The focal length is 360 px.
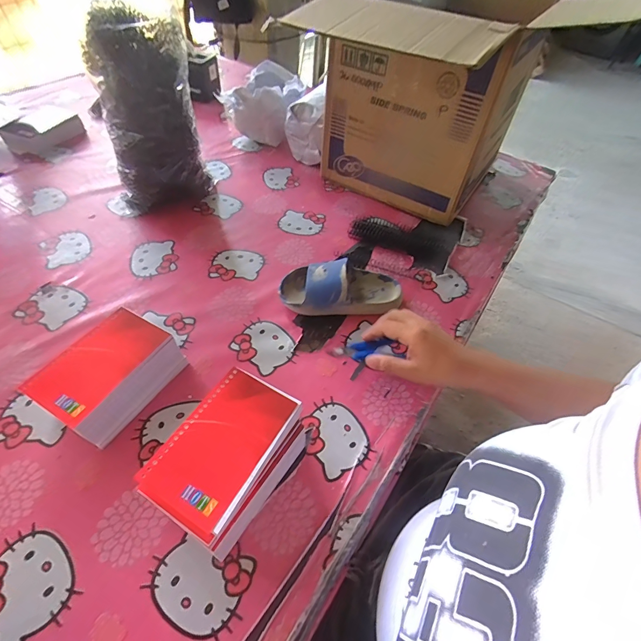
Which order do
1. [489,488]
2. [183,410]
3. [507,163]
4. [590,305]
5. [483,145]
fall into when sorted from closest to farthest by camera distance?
[489,488], [183,410], [483,145], [507,163], [590,305]

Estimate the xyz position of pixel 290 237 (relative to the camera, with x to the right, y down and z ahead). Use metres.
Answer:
(-0.053, -0.147, 0.640)

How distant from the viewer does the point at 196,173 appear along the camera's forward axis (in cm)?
63.6

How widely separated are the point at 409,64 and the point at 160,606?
70.7cm

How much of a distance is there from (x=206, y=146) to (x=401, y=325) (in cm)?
64.7

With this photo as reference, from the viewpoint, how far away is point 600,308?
1.792 metres

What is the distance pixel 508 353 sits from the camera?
5.141ft

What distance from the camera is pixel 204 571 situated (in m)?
0.329

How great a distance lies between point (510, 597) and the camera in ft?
0.605

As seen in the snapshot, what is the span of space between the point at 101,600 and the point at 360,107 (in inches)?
28.67

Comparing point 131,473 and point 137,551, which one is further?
point 131,473

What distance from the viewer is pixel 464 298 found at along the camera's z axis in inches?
22.42

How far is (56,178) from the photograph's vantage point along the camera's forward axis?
696 millimetres

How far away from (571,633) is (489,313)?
1705 mm

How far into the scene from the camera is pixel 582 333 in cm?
162.0

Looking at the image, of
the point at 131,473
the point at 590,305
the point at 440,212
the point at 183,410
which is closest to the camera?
the point at 131,473

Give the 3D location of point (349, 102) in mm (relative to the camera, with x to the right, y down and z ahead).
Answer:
(50, -378, 629)

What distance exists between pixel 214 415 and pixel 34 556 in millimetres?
202

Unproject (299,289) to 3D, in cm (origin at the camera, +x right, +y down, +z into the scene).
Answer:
(-3.2, -4.6, 53.7)

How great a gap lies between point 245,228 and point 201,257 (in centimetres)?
10.1

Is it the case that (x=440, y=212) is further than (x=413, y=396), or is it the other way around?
(x=440, y=212)

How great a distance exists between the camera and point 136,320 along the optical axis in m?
0.427

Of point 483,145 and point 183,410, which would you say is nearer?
point 183,410
